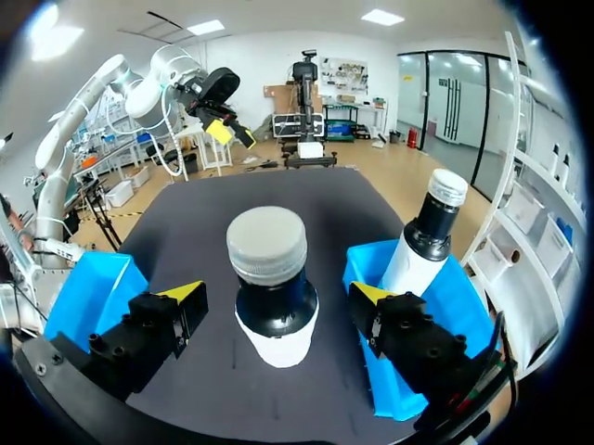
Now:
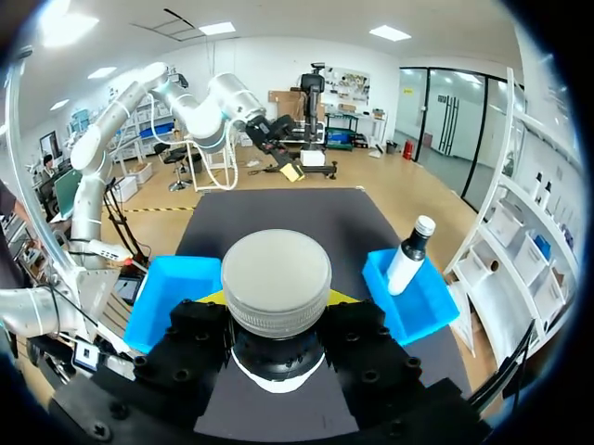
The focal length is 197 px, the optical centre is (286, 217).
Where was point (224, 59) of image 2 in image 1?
[216, 59]
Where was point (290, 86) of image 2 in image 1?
[286, 80]
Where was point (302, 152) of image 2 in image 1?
[299, 144]
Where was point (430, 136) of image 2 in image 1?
[433, 124]
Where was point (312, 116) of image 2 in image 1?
[306, 105]
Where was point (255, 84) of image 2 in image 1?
[251, 81]
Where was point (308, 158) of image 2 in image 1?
[306, 150]
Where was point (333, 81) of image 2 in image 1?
[330, 72]
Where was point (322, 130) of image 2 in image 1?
[321, 122]
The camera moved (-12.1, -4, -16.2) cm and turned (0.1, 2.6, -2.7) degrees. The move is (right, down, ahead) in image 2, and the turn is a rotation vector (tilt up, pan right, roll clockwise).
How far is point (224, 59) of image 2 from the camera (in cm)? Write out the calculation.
In image 1: (216, 59)
Lens distortion: too large to triangulate
Depth ≈ 299.0 cm
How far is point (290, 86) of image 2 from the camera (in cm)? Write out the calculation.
In image 1: (286, 80)
Lens distortion: too large to triangulate
Depth ≈ 352.2 cm
